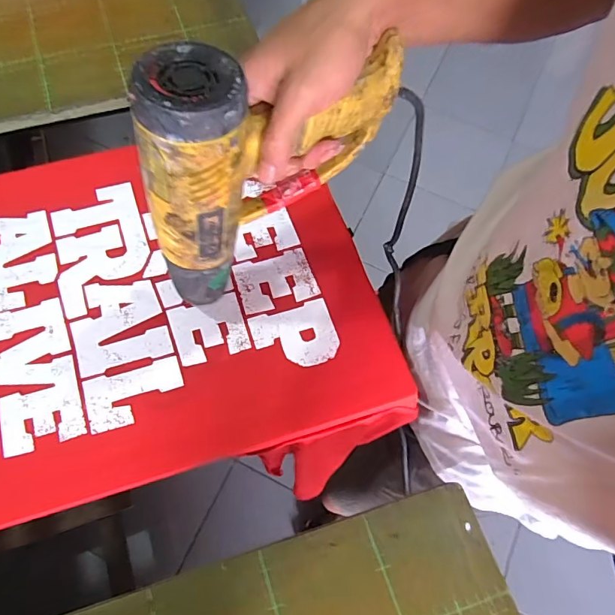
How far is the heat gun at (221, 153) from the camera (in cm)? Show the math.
Endpoints: (128, 81), (401, 81)
True size ≈ 21.8 cm
Size in pixels = 401 - 128 = 273 px
Focal length ≈ 440 px
Distance from the camera = focal length × true size / size in pixels = 440 × 21.8 / 273 = 35.1 cm
